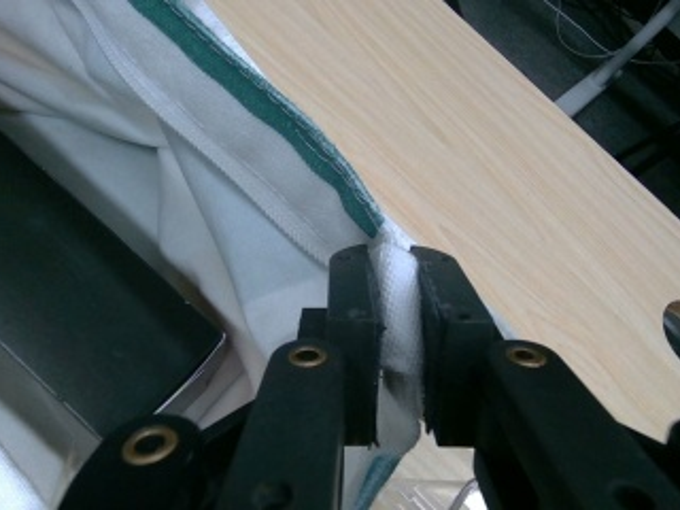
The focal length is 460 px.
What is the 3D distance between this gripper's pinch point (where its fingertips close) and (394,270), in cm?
1.6

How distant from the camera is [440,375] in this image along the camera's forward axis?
0.078 meters

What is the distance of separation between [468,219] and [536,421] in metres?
0.241

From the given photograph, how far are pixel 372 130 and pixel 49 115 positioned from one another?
7.07 inches

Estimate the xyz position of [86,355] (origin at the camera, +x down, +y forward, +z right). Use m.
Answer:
(0.032, 0.147, -0.080)

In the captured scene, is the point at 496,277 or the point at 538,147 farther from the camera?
the point at 538,147

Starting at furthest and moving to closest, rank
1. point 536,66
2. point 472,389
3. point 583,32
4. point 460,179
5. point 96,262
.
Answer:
1. point 583,32
2. point 536,66
3. point 460,179
4. point 96,262
5. point 472,389

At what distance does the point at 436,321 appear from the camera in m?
0.080

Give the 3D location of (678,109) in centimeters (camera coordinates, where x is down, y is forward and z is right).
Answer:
(-48.1, 149.4, 112.1)

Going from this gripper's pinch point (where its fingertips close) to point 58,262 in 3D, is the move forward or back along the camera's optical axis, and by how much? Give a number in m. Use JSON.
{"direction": "forward", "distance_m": 0.043}

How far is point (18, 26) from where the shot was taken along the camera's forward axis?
0.198 meters

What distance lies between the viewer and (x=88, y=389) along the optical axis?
143 millimetres

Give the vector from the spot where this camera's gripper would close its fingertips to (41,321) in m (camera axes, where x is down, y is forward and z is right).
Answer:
(0.015, 0.035, -0.106)

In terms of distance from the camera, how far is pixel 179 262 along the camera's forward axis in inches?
8.39

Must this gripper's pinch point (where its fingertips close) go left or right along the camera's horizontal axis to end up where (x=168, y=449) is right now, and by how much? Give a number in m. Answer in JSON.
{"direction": "left", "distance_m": 0.032}

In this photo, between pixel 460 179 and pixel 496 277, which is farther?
pixel 460 179

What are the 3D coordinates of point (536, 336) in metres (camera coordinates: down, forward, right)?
(0.047, 0.264, 0.114)

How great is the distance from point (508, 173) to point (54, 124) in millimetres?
274

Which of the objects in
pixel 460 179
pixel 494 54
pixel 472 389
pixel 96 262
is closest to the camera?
pixel 472 389

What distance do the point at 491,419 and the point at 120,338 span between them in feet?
0.406

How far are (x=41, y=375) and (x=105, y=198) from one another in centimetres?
11.1

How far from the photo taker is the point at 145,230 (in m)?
0.228

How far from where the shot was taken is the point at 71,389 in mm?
142

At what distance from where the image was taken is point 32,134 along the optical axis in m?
0.233

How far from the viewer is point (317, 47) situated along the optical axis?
31.4 centimetres

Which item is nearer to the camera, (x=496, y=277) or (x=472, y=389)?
(x=472, y=389)

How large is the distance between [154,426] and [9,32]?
0.723 feet
